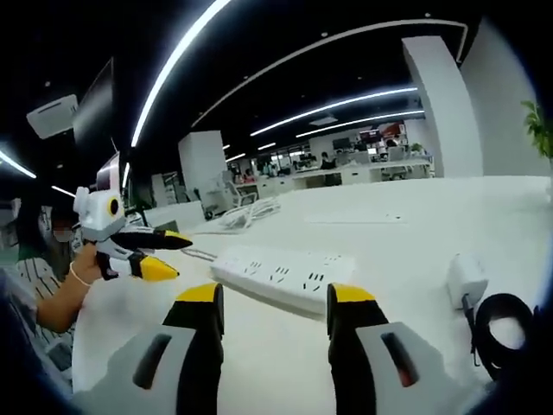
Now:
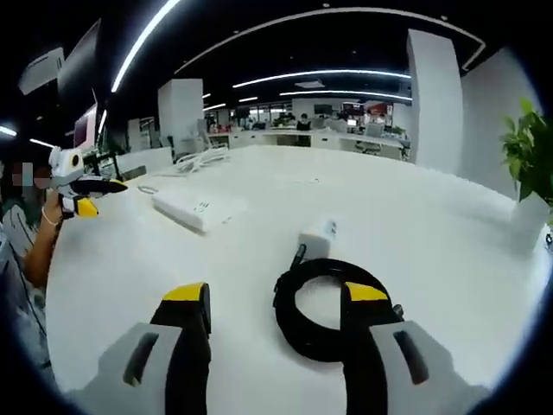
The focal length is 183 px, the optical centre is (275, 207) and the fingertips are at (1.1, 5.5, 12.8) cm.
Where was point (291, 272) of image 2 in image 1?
[476, 325]
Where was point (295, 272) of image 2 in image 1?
[478, 323]
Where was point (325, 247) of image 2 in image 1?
[482, 289]
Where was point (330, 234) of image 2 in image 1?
[483, 274]
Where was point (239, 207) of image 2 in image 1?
[348, 266]
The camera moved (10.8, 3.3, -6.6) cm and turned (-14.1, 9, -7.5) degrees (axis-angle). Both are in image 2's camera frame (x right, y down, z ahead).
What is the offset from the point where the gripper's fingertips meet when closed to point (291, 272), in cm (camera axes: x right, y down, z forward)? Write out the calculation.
Match in image 1: (476, 325)
Lens distortion: too large to triangulate
Depth ≈ 14.3 cm
Right of the camera ≈ 1.3 cm
Down from the camera ≈ 5.4 cm
From the fingertips = (right, down, depth) - fingertips = (1.3, 5.4, 14.3) - (1.1, 5.5, 12.8) = (0.2, -0.1, 1.5) cm
If I closed now, would that point be between the fingertips? no
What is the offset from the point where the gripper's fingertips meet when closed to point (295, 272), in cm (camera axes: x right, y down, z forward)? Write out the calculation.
Match in image 1: (478, 323)
Lens distortion: too large to triangulate
Depth ≈ 14.3 cm
Right of the camera ≈ 1.6 cm
Down from the camera ≈ 5.4 cm
From the fingertips = (right, down, depth) - fingertips = (1.6, 5.4, 14.3) - (1.1, 5.5, 12.8) = (0.5, -0.1, 1.5) cm
If I closed now, would that point be between the fingertips? no
